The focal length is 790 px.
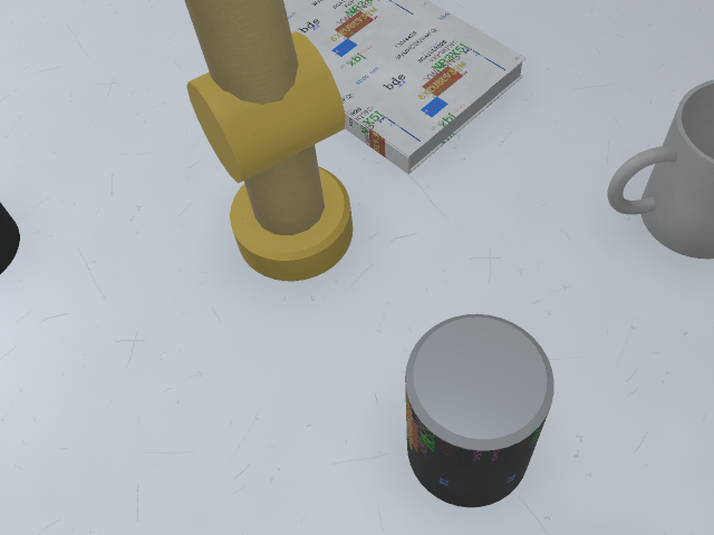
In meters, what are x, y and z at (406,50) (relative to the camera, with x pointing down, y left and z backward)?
(-0.177, -0.041, -0.643)

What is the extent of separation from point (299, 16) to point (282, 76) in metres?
0.270

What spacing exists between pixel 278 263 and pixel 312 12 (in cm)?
25.8

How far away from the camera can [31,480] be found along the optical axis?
0.492 meters

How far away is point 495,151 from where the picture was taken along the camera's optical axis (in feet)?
1.994

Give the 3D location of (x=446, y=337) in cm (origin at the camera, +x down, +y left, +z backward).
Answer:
(3.6, -4.6, -40.4)

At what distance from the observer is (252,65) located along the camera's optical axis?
41.2cm

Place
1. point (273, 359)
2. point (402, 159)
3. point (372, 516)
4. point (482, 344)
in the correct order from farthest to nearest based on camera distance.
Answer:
point (402, 159)
point (273, 359)
point (372, 516)
point (482, 344)

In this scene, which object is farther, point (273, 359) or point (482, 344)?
point (273, 359)

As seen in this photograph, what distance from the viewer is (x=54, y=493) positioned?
48.7 centimetres

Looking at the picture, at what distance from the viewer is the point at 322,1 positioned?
0.681 metres

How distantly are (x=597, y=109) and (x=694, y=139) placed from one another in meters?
0.092

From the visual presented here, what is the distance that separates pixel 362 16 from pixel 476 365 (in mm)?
383

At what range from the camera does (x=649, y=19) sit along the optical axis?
0.673 metres

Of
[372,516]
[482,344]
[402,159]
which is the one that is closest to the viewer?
[482,344]

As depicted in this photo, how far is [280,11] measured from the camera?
0.407m

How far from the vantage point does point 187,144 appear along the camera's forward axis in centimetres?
63.2

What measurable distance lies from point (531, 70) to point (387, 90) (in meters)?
0.126

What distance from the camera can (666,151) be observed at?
49.3cm

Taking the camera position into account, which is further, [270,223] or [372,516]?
[270,223]

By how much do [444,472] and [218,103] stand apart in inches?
9.18

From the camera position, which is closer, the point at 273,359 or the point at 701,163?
the point at 701,163

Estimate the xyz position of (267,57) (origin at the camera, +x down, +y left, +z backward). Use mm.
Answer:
(-110, 47, -413)
